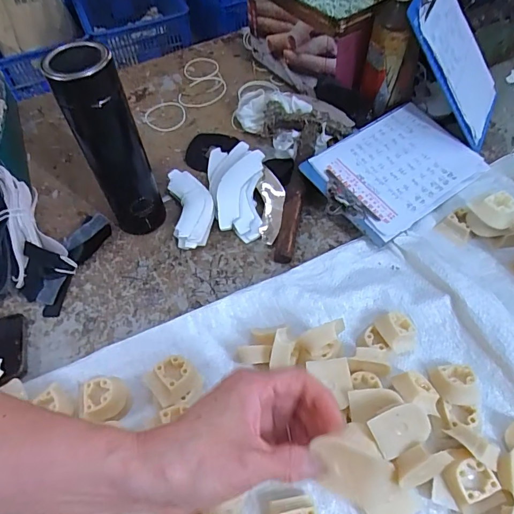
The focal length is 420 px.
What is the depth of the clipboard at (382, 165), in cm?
55.4
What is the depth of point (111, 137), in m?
0.439
